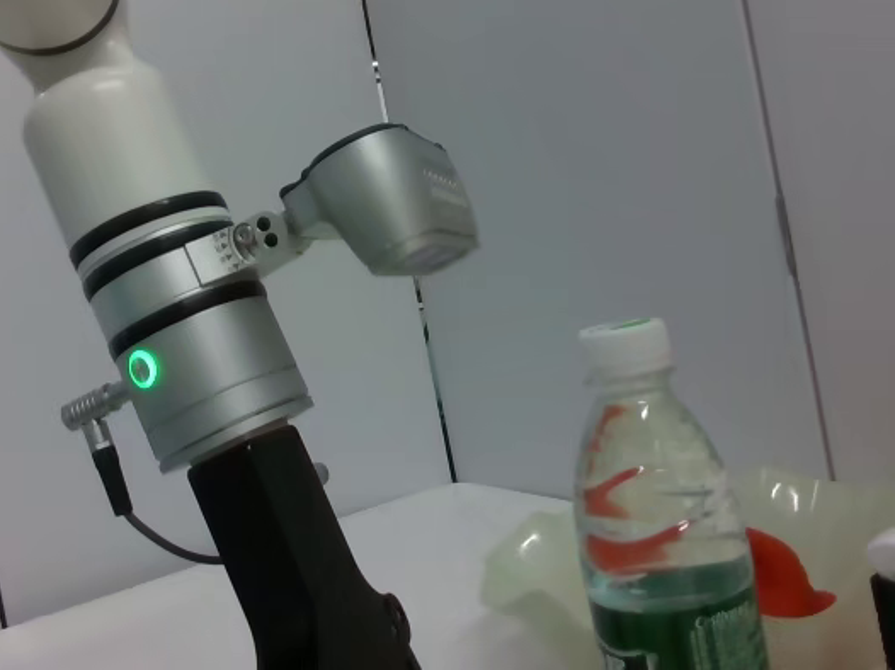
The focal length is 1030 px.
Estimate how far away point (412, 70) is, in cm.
90.4
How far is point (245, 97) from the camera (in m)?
0.898
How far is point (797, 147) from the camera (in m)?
0.593
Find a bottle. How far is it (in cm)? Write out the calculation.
Location: (657, 533)
Endpoints: (575, 514), (732, 490)
Apparent size = √((732 − 575)² + (514 − 490)²) = 159 px
Real size ≈ 5.5 cm
Depth = focal length × real size ÷ apparent size = 1030 × 5.5 ÷ 159 = 35.6 cm
